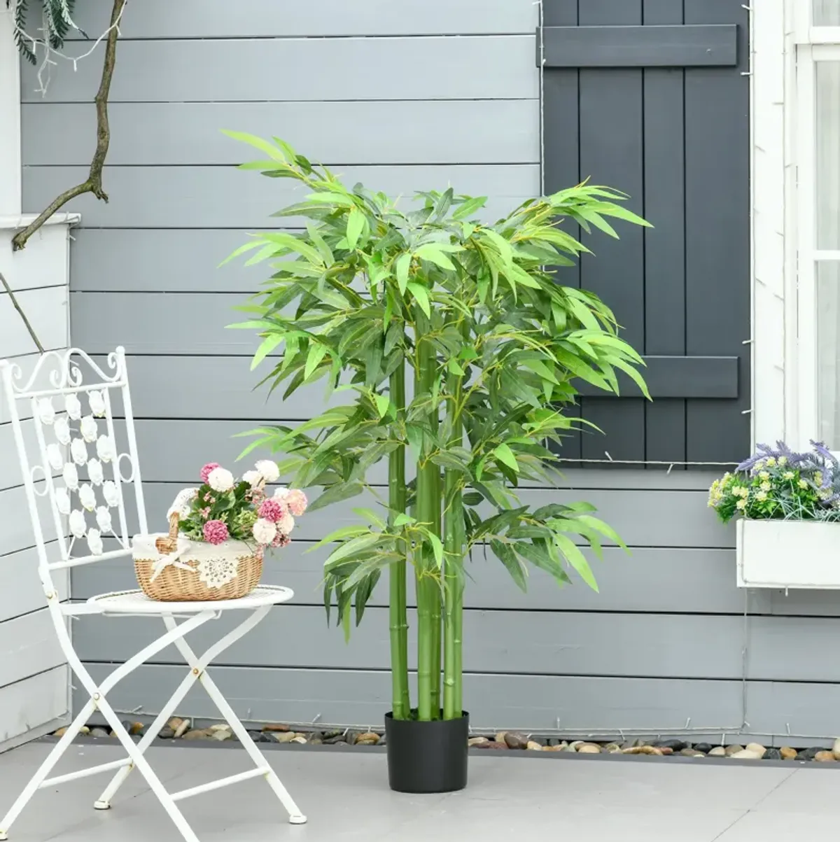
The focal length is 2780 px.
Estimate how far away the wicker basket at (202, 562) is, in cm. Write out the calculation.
Edge pixels: (132, 557), (263, 557)
Actual size ≈ 28.3 cm
Apparent size = 263 - 132 = 131 px
Distance from the camera = focal length × actual size / apparent size = 2780 × 28.3 / 131 = 600.6 cm
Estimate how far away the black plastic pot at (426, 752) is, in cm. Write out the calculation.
Edge pixels: (386, 752), (468, 752)
Actual size ≈ 19.7 cm
Apparent size = 468 - 386 = 82 px
Distance from the camera = focal length × actual size / apparent size = 2780 × 19.7 / 82 = 667.9 cm
